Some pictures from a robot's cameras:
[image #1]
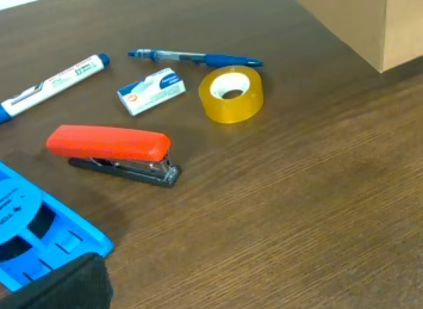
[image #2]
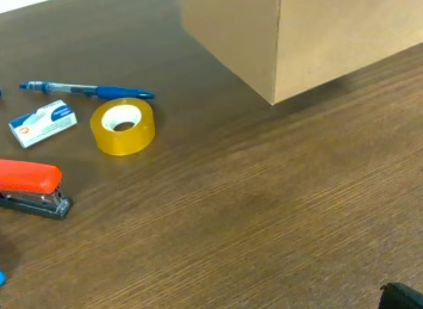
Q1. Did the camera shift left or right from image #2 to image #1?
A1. left

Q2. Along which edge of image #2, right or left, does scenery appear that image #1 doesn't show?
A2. right

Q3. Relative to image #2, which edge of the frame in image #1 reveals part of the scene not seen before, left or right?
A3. left

